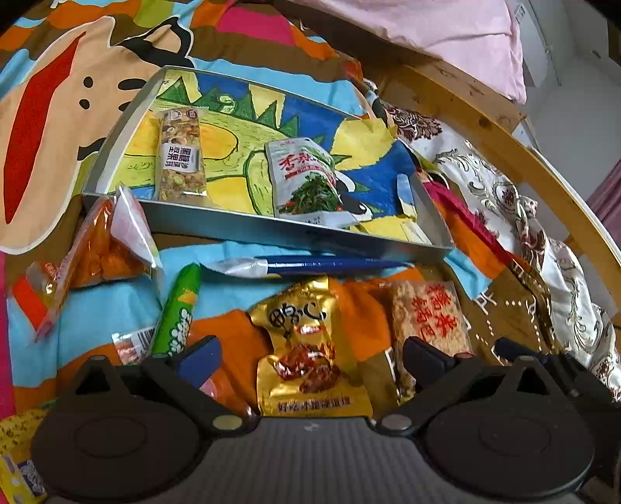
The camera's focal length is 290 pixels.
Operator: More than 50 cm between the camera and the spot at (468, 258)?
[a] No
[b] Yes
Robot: [a] No
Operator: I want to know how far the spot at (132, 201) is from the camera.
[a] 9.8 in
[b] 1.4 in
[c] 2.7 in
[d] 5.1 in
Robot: [d] 5.1 in
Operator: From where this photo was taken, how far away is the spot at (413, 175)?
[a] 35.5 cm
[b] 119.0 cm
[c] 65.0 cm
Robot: [a] 35.5 cm
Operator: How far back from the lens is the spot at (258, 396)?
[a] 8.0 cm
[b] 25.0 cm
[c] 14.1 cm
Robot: [c] 14.1 cm
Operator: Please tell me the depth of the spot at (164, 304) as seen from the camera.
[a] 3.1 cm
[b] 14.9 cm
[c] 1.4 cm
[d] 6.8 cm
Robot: [b] 14.9 cm
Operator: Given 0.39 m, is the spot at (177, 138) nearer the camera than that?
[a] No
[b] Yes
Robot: [b] Yes
